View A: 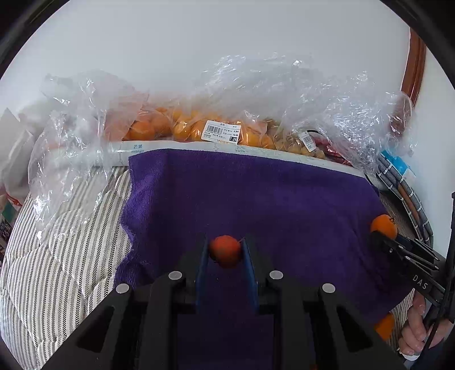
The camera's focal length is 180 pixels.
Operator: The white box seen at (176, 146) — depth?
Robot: 19.4 centimetres.
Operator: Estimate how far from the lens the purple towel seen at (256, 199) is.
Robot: 19.6 centimetres.
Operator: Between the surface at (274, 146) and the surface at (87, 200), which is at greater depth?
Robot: The surface at (274, 146).
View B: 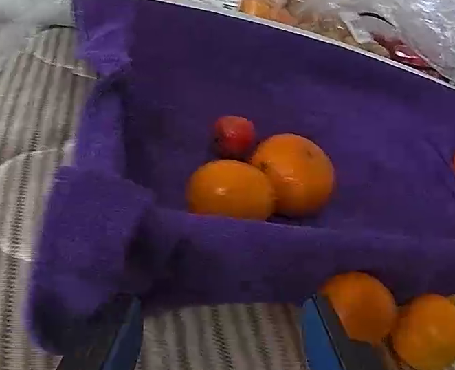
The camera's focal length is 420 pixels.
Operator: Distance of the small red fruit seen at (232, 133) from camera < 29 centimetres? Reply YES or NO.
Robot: YES.
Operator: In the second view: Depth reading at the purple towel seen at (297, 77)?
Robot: 31.5 centimetres.
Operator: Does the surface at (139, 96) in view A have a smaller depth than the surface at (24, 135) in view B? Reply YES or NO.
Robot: NO.
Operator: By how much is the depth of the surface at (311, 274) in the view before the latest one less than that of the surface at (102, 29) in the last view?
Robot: 9.0 centimetres.
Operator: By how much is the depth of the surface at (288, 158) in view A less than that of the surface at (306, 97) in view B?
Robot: 8.2 centimetres.
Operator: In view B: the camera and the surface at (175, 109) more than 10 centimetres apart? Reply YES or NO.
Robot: YES.
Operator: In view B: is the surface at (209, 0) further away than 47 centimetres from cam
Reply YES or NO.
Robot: NO.
